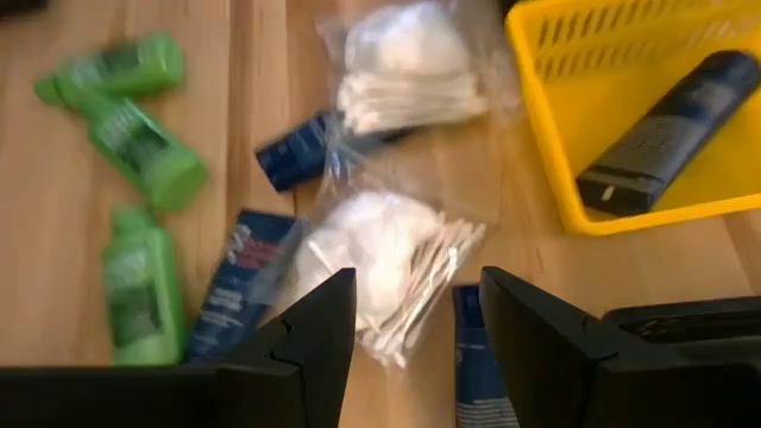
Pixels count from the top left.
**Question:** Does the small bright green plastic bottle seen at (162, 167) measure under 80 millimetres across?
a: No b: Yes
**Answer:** b: Yes

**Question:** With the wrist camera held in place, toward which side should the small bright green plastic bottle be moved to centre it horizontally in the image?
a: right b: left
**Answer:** a: right

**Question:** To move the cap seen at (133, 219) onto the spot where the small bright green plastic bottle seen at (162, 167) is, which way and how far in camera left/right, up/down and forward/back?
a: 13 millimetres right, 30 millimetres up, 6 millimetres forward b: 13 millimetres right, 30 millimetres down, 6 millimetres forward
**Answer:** a: 13 millimetres right, 30 millimetres up, 6 millimetres forward

